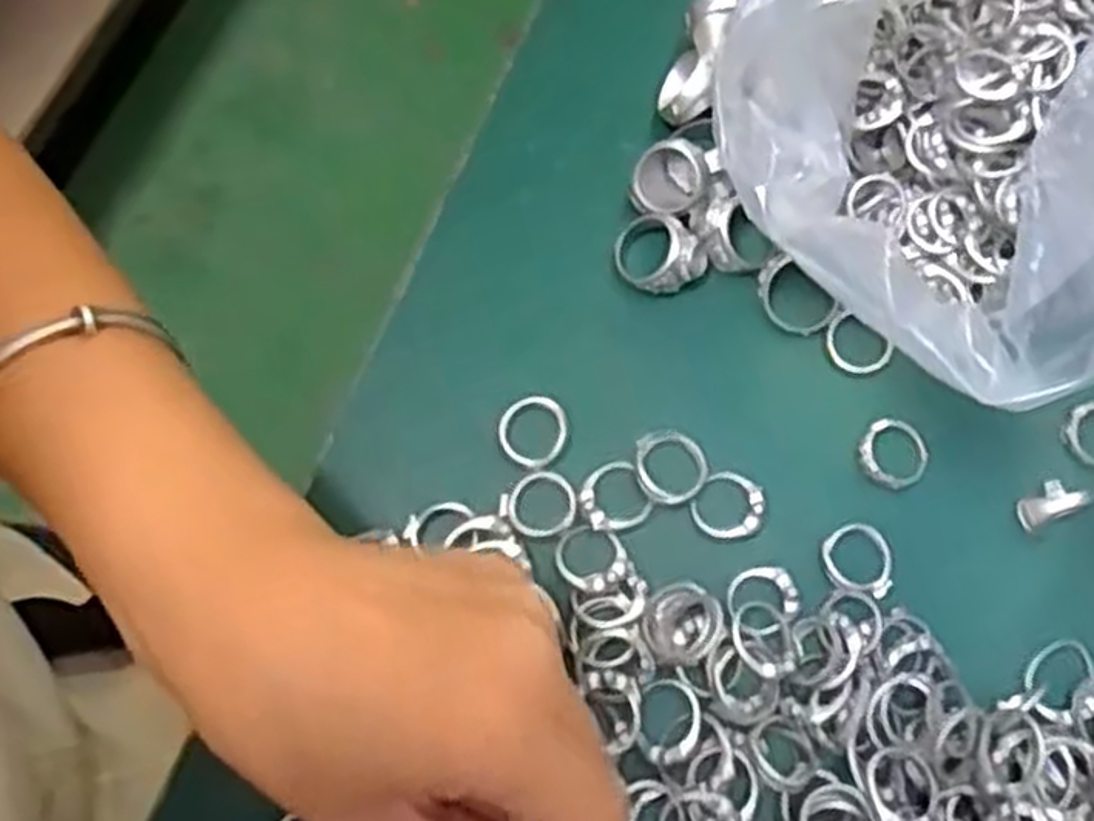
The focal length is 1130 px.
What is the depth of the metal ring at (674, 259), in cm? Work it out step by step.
Opposite edges: (611, 257), (708, 257)
Real span ≈ 3.1 cm
Span in the image = 708 − 611 = 97 px
Depth = focal length × real span ÷ span in the image = 1130 × 3.1 ÷ 97 = 36.1 cm
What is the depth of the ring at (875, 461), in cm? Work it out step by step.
Opposite edges: (892, 418), (892, 490)
Real span ≈ 2.2 cm
Span in the image = 490 − 418 = 72 px
Depth = focal length × real span ÷ span in the image = 1130 × 2.2 ÷ 72 = 34.5 cm
